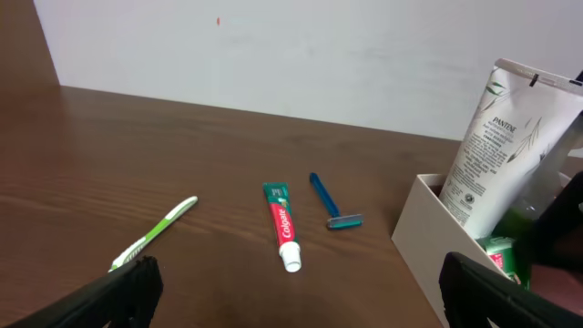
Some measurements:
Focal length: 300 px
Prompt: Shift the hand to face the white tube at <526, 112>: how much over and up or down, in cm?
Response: right by 16.7 centimeters / up by 1.4 centimeters

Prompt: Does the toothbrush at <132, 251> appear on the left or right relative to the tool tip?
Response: left

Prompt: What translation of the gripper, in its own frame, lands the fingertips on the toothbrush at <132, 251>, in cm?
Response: left by 15.9 centimeters / down by 13.1 centimeters / forward by 15.1 centimeters

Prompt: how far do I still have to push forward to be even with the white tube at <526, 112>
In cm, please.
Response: 13.5 centimeters

